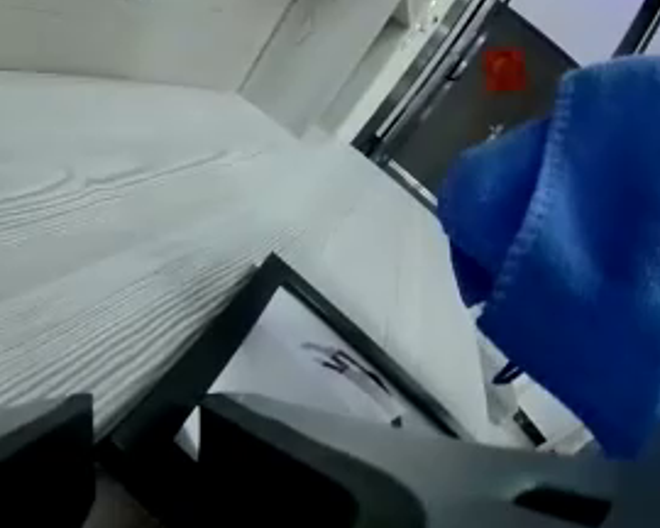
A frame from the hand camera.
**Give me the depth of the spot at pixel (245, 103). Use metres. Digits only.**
0.526

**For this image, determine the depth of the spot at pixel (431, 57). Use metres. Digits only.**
2.272

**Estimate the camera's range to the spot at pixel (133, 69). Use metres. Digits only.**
0.303

